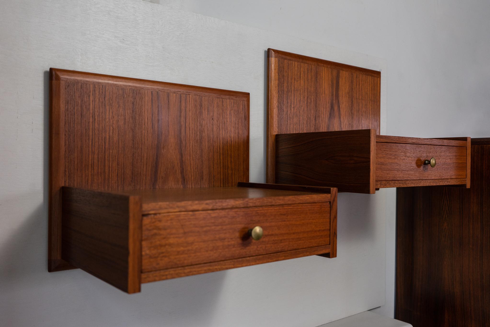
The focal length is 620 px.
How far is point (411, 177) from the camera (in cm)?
131.2
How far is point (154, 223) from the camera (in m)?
0.944
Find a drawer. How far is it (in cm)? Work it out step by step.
Position in the image: (370, 160)
Edges: (276, 159), (470, 163)
Apparent size = sqrt((470 - 276)^2 + (163 - 159)^2) = 194 px
Actual size: about 41.3 cm
Depth = focal length * actual size / apparent size = 620 * 41.3 / 194 = 132.0 cm
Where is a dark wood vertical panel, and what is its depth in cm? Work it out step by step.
Position in the image: (140, 138)
Edges: (49, 148), (248, 126)
Apparent size = sqrt((248 - 49)^2 + (148 - 126)^2) = 200 px
Actual size: about 39.7 cm
Depth = focal length * actual size / apparent size = 620 * 39.7 / 200 = 123.1 cm
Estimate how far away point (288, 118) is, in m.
1.473
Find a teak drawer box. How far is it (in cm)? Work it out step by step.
Position in the image: (193, 230)
Edges: (63, 238), (334, 220)
Apparent size = sqrt((334 - 63)^2 + (238 - 220)^2) = 272 px
Actual size: about 44.4 cm
Depth = focal length * actual size / apparent size = 620 * 44.4 / 272 = 101.2 cm
